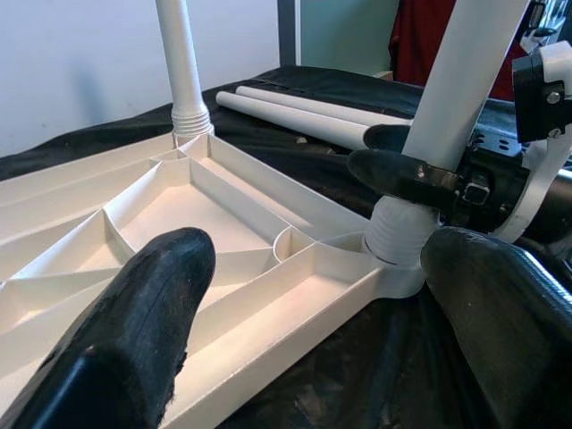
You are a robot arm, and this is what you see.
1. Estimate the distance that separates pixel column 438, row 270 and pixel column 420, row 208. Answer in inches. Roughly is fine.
My estimate is 5 in.
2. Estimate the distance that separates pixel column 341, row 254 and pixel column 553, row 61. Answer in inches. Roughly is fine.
My estimate is 6 in.
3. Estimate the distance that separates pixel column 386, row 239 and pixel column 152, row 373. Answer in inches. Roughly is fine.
My estimate is 7 in.
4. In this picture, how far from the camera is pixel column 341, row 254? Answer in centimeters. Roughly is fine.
Estimated at 25 cm.
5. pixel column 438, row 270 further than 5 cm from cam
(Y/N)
Y
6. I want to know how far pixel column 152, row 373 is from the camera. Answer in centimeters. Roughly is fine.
It's 6 cm away.
